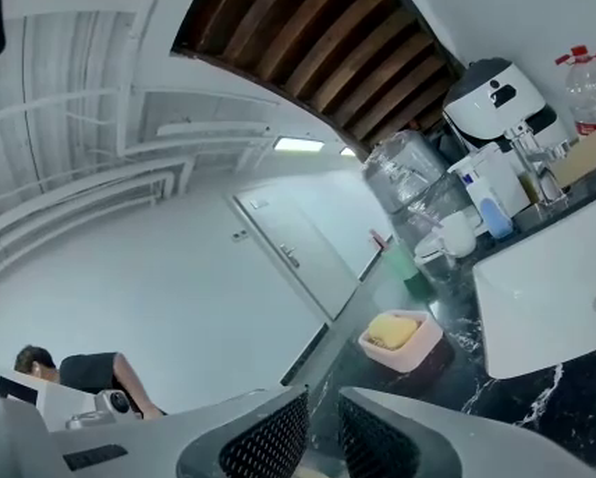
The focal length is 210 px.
Query: How much distance separates the camera from the spot at 224,321? Use a full sentence.
Result: Looking through the camera, the spot at 224,321 is about 5.7 ft away.
Query: Give me the range from the camera to the spot at 332,347. Use a full sentence.
Result: The estimated depth of the spot at 332,347 from the camera is 6.6 ft.
Query: depth from camera for the spot at 252,193
Use a full sentence.
Result: The range from the camera to the spot at 252,193 is 9.0 ft.
